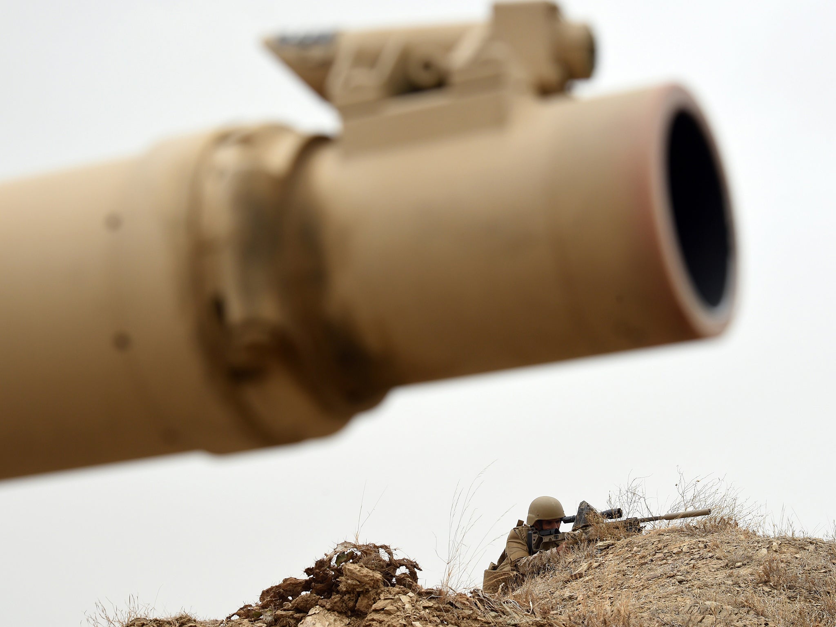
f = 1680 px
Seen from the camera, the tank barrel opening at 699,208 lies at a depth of 1020 millimeters.
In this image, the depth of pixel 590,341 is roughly 985 millimeters.
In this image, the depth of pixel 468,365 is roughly 1000 millimeters.
